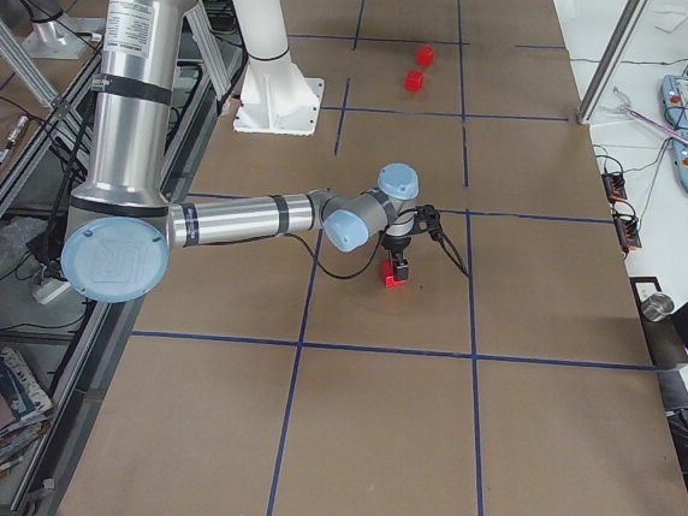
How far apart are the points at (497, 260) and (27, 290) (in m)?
1.967
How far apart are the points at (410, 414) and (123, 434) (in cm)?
59.5
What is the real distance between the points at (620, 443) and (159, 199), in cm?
97.0
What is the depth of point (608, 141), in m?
1.549
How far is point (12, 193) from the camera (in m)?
1.363
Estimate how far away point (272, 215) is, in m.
0.829
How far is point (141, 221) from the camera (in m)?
0.562
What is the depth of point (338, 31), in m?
1.735
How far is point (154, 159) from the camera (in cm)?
58.8
